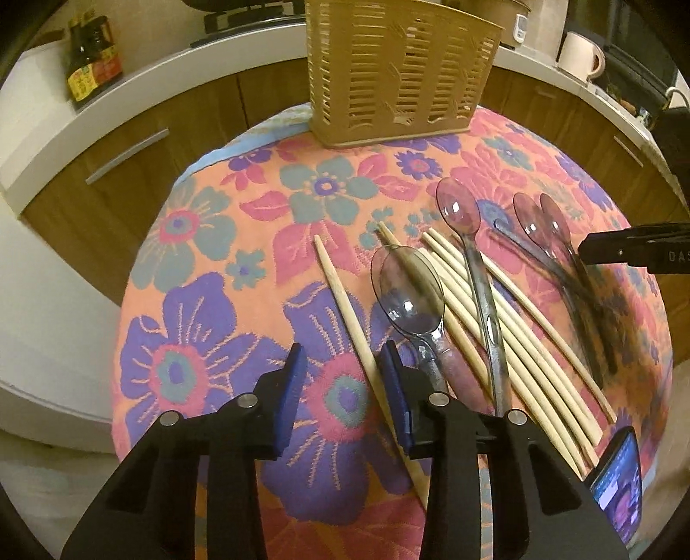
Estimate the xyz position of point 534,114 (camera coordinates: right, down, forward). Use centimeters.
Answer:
(57.6, -52.0, 51.8)

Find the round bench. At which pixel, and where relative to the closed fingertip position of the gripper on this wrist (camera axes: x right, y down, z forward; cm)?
(181,267), offset (-10.8, -4.7, 2.1)

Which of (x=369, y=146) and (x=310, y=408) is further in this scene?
(x=369, y=146)

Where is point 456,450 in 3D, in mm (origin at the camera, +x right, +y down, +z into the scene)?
(29, 43, 55)

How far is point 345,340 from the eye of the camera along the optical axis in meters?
0.134

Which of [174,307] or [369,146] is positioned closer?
[174,307]

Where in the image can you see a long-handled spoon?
(459, 211)

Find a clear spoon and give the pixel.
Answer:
[408,289]

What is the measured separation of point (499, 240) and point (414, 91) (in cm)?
14.8

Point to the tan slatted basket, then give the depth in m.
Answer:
(401, 73), 0.163 m

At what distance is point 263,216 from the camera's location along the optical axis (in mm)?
173

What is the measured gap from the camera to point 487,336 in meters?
0.130

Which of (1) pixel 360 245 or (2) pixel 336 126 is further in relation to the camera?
(2) pixel 336 126

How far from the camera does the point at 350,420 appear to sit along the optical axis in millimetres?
115

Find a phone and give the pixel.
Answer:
(617, 478)

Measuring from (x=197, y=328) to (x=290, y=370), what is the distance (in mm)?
74

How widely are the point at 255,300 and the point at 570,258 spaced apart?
0.817 feet

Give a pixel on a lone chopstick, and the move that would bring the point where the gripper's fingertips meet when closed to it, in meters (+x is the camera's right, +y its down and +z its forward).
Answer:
[345,302], offset (0.001, -0.026, 0.011)

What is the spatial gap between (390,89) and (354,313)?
0.612 ft

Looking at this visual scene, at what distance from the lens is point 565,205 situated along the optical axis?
0.202 metres

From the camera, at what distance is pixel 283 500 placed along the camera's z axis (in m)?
0.094

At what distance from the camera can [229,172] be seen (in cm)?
19.9

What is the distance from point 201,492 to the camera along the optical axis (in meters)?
0.089
